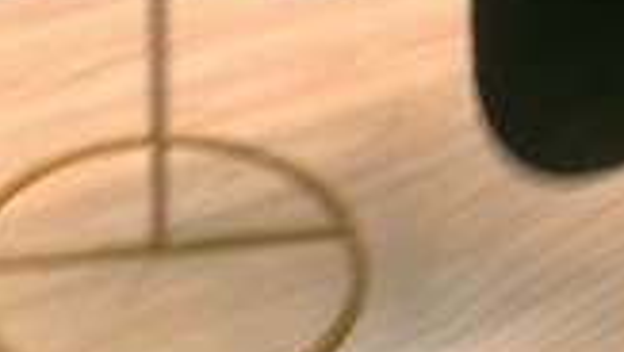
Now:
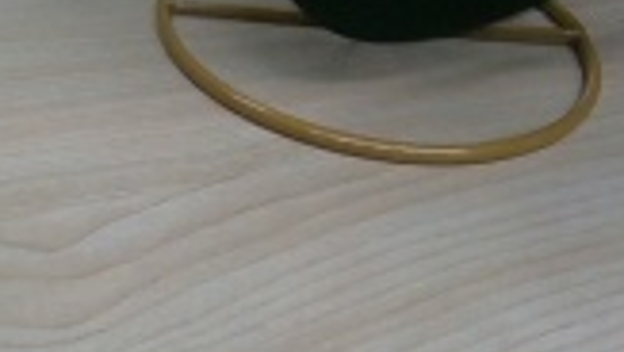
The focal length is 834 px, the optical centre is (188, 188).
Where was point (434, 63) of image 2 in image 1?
[217, 279]
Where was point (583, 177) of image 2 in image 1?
out of view
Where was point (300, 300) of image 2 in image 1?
out of view
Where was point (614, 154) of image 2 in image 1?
out of view
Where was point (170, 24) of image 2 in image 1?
out of view
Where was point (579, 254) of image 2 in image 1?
out of view
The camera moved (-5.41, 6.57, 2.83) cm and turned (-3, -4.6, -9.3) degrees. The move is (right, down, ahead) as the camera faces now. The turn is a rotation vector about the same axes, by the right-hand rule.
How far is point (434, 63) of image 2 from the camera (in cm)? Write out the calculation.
In image 1: (217, 279)
Lens distortion: small
Corrected for the turn = (217, 279) rotated by (3, 4.6, 9.3) degrees = (272, 244)
Parallax in y = 244 - 63 = 181 px
Pixels from centre = 244 - 188 = 56 px
Depth = (focal length * move down - pixels from centre * move ahead) / parallax = (834 * 6.57 - 56 * 2.83) / 181 = (5479.38 - 158.48) / 181 = 5320.9 / 181 = 29.4 cm
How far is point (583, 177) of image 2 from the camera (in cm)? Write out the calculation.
In image 1: out of view, so can't triangulate
Depth: about 24.8 cm
